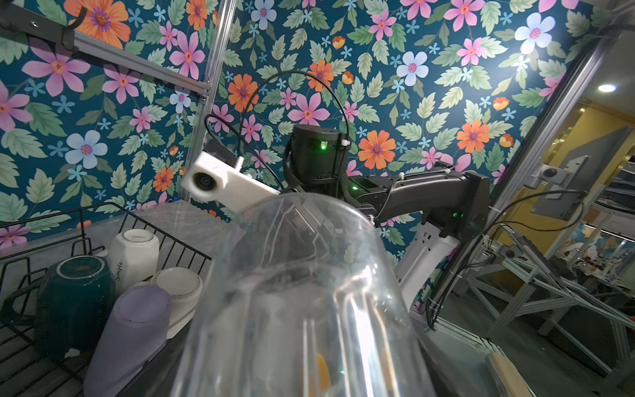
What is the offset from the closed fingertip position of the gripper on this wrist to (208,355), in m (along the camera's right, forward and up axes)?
(-0.022, -0.041, 0.016)

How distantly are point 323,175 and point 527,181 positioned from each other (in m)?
0.730

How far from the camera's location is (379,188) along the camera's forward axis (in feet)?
1.040

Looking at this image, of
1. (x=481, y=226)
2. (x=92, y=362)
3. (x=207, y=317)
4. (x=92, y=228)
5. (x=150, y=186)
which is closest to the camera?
(x=207, y=317)

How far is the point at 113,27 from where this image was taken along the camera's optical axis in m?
0.478

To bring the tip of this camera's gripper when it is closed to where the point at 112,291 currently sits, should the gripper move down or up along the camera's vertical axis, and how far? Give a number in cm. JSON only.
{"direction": "down", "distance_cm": 7.6}

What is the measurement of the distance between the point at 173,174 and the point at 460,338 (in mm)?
1158

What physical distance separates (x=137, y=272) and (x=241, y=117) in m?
0.589

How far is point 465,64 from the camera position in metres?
0.640

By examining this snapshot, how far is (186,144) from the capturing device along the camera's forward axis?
32.63 inches

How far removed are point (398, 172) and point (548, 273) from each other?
0.470m

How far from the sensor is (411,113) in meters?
0.693

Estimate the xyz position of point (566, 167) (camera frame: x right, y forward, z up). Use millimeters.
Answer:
(749, 632, 89)

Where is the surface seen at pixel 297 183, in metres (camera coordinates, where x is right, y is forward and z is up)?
(-0.010, 0.274, 0.021)

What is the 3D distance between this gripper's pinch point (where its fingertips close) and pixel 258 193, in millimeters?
146

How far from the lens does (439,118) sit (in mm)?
680

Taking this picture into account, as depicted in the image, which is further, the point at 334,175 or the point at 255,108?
the point at 255,108

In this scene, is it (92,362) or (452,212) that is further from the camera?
(452,212)

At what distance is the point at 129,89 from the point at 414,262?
2.553 feet

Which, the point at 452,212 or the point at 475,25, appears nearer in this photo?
the point at 452,212

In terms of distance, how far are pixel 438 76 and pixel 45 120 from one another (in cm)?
96.0

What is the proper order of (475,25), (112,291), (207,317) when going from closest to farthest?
(207,317) → (112,291) → (475,25)

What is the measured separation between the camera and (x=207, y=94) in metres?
0.793

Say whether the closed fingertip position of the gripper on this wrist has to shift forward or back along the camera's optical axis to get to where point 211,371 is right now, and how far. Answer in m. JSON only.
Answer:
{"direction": "back", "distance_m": 0.044}

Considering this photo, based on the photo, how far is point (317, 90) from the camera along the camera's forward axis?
0.739 m

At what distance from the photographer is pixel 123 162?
0.627 metres

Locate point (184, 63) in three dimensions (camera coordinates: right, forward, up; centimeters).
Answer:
(-36.7, 67.7, 39.3)
